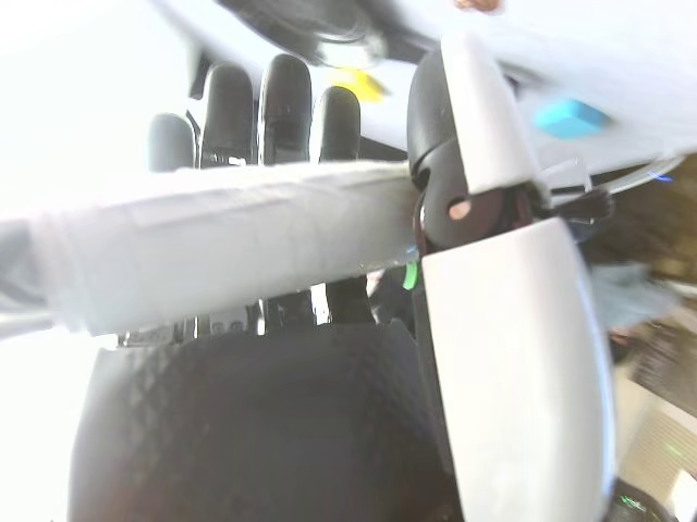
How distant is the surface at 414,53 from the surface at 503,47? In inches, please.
3.7 inches.
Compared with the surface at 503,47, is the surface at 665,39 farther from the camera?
No.
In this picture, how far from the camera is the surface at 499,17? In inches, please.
9.7 inches.
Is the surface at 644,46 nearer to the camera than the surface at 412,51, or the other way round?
The surface at 644,46.
